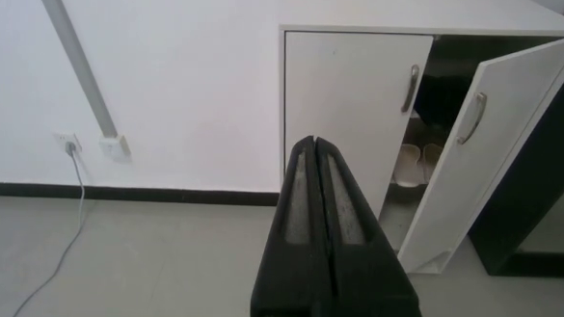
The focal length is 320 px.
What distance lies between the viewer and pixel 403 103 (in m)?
0.59

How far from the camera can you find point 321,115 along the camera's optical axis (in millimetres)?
613

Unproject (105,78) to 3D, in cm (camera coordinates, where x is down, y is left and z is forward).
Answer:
(-22.7, 50.0, 90.0)

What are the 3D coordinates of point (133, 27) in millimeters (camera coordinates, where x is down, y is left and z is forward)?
(-333, 377, 806)

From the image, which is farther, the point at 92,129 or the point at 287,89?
the point at 92,129

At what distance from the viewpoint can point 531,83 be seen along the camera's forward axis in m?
0.53

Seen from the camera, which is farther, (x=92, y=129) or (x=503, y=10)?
(x=92, y=129)

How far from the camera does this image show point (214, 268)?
1030 mm

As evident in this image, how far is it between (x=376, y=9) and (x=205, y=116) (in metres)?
0.58

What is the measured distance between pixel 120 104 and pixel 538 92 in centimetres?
103.1

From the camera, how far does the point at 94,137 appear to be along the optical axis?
1041mm

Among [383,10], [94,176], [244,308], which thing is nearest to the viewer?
[383,10]

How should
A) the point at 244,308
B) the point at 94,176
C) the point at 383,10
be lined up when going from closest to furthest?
the point at 383,10 → the point at 244,308 → the point at 94,176

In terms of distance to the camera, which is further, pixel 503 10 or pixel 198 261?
pixel 198 261

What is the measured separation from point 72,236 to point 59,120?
0.41 meters

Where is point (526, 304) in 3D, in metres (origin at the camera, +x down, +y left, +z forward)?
(0.454, -0.759, 0.946)

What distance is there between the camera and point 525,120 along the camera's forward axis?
605 mm

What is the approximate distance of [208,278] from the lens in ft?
3.29

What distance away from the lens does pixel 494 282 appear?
0.99 metres

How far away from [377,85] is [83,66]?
782mm

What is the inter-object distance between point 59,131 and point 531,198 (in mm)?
1400

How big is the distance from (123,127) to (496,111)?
0.99 meters

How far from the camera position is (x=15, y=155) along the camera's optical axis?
111.4 centimetres
